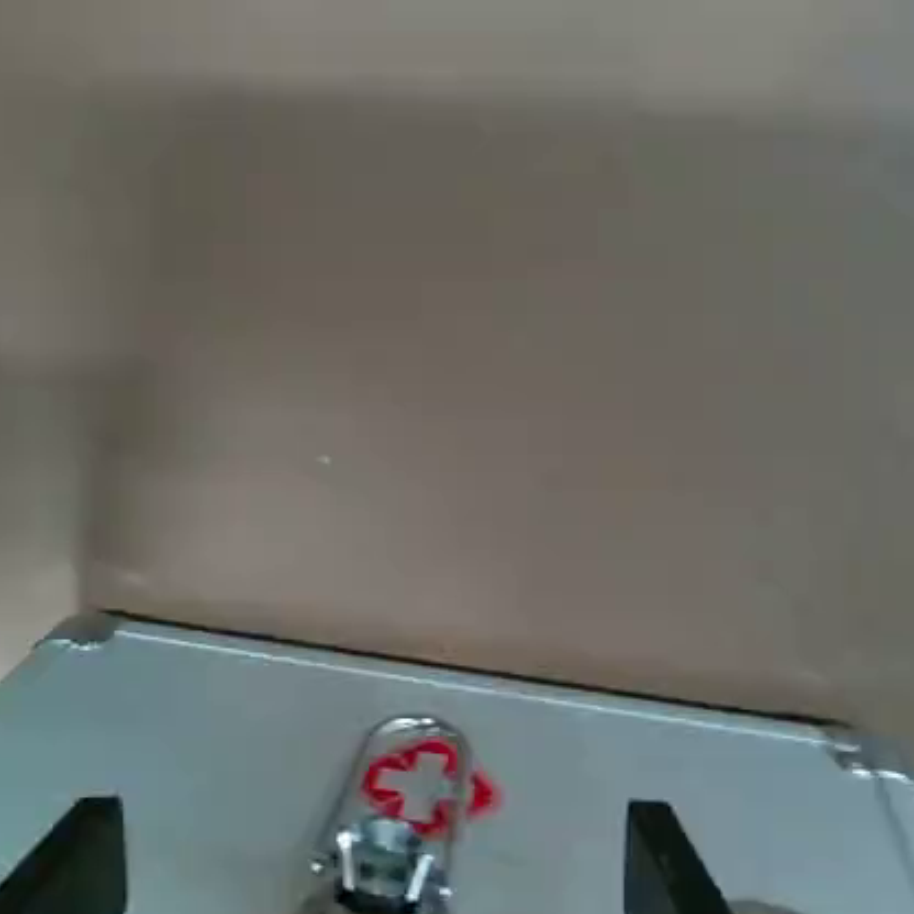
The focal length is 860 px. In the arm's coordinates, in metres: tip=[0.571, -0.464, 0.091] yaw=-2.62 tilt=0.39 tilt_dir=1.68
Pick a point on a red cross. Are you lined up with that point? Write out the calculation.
Red cross: pixel (420, 789)
Spot straight below the gripper: (457, 563)
Offset right in the image: about 0.001 m
Offset up in the image: about -0.024 m
Image right, in the arm's axes = (cos(yaw), sin(yaw)) = (cos(-2.62), sin(-2.62)) = (-0.867, -0.498)
Image up, in the arm's axes = (-sin(yaw), cos(yaw)) = (0.498, -0.867)
Move = offset right * image right + offset up * image up = 0.001 * (-0.867, -0.498) + (-0.024) * (0.498, -0.867) = (-0.013, 0.020) m
New position = tip + move = (0.571, -0.464) + (-0.013, 0.020) = (0.558, -0.444) m
Length of the move = sqrt((-0.013)^2 + 0.020^2) = 0.024 m
Lined up (within 0.02 m)? 0.024 >= 0.02, so no
